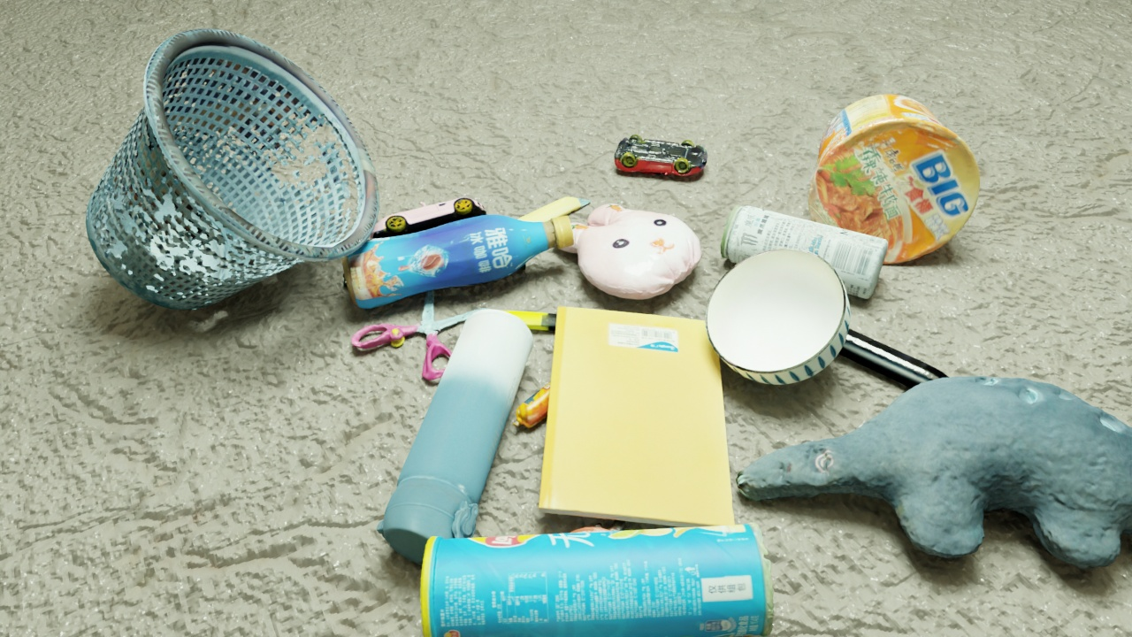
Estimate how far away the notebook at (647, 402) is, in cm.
65.7
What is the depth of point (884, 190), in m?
0.75
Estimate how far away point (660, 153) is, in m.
0.92
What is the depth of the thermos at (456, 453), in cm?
63.6
